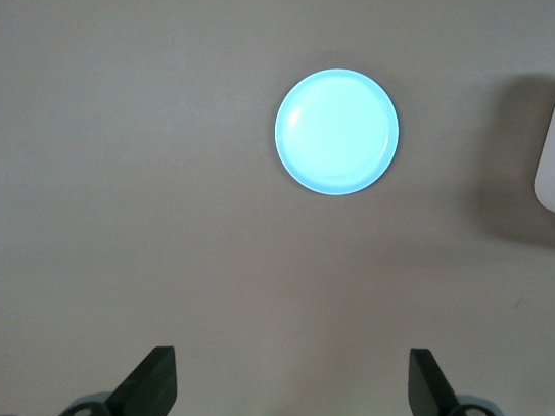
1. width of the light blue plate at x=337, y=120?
18.6 cm.
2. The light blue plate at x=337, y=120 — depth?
60.2 cm.
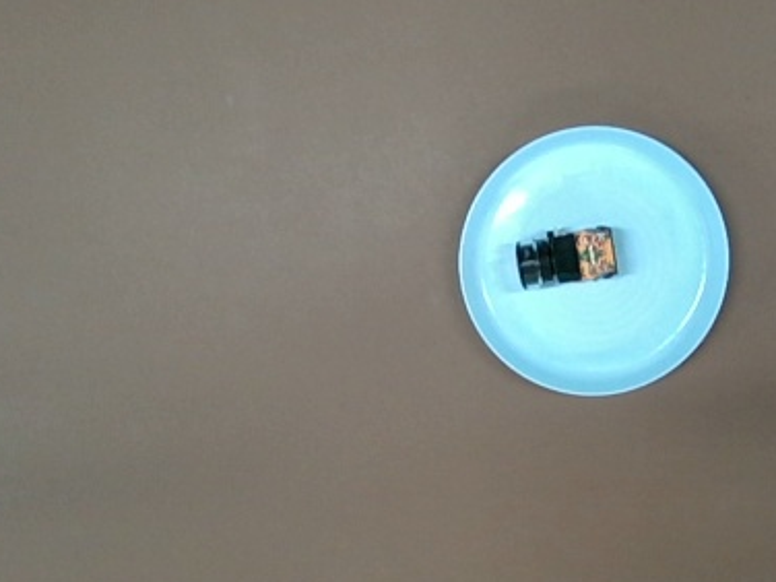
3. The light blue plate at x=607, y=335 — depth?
57.3 cm.
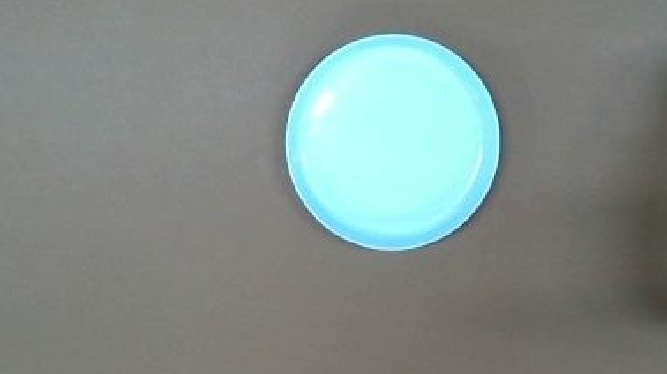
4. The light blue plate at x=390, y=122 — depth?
60.0 cm.
